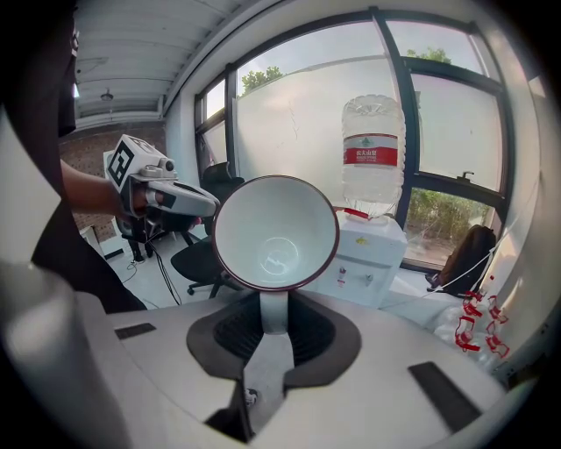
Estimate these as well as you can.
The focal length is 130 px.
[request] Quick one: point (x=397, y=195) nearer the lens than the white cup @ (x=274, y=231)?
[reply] no
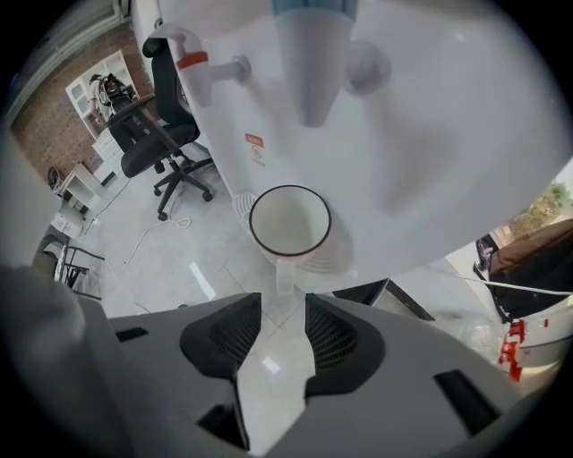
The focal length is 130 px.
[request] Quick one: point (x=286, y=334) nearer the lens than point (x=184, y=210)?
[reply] yes
